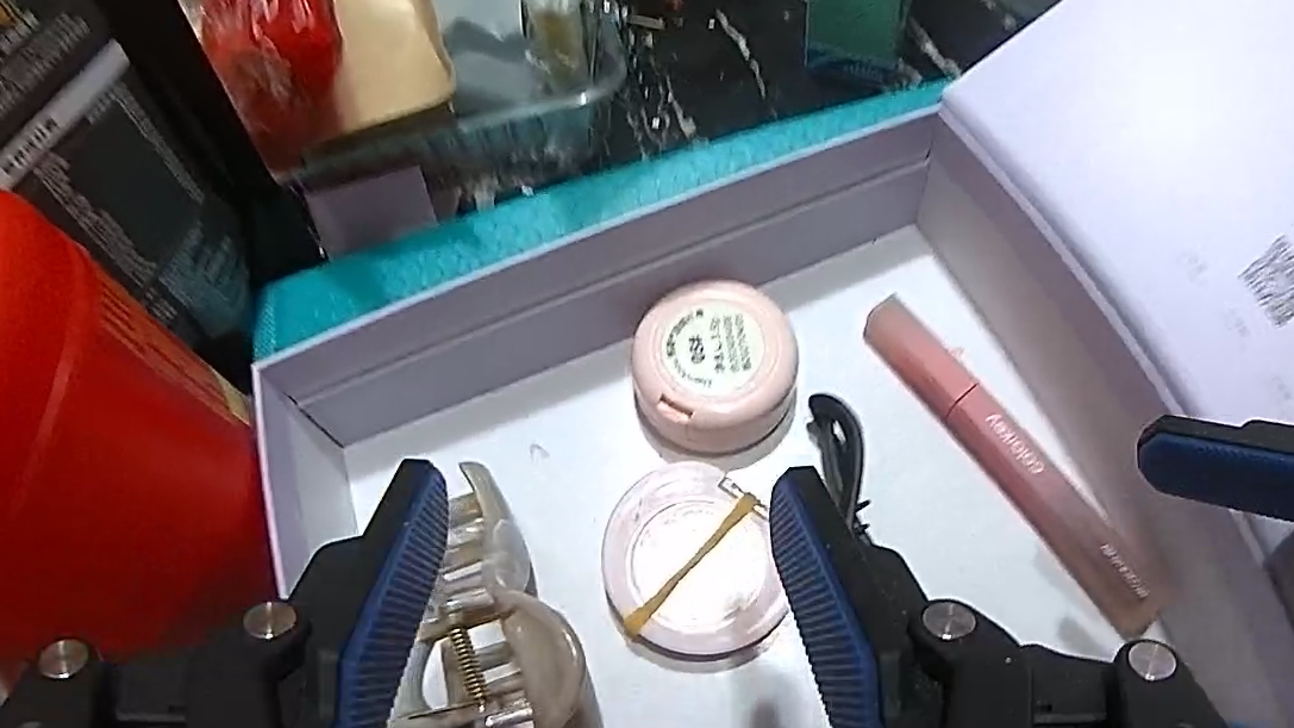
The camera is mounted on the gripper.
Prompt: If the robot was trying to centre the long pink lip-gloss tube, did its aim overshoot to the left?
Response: yes

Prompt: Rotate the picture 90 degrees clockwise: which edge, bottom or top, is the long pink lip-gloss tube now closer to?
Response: bottom

